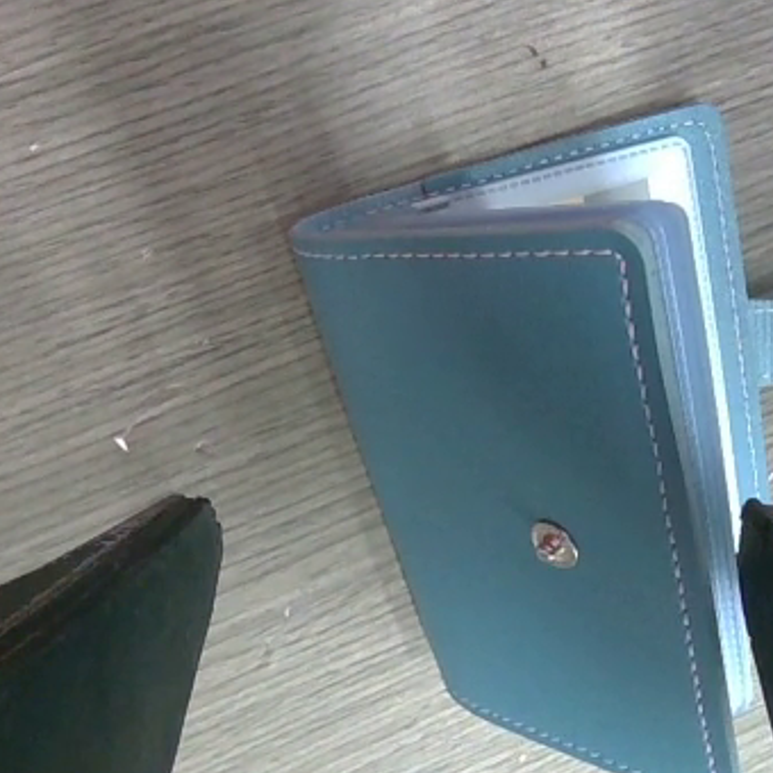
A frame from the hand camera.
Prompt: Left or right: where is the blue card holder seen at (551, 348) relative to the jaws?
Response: right

